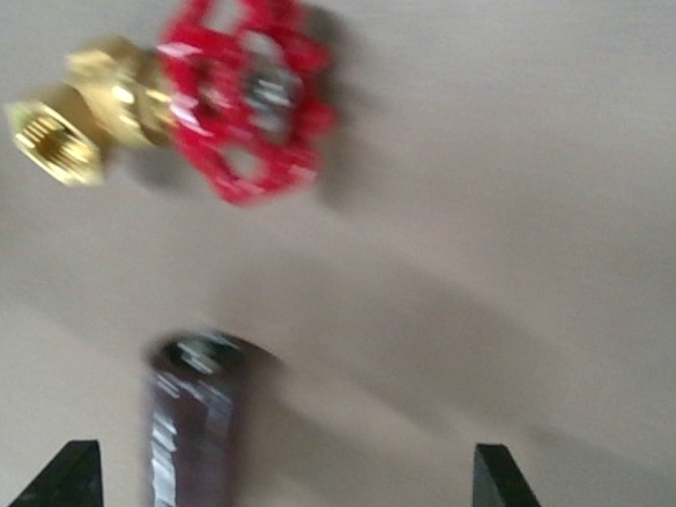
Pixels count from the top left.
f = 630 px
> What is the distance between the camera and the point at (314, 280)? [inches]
7.0 in or so.
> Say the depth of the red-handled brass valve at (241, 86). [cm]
The camera is 12.5 cm from the red-handled brass valve at (241, 86).
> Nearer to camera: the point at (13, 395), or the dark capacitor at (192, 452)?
The dark capacitor at (192, 452) is closest.
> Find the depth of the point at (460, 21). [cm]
Around 14.7 cm.
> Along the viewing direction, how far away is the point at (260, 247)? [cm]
Around 18.1 cm.
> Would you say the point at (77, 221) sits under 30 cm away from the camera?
Yes.
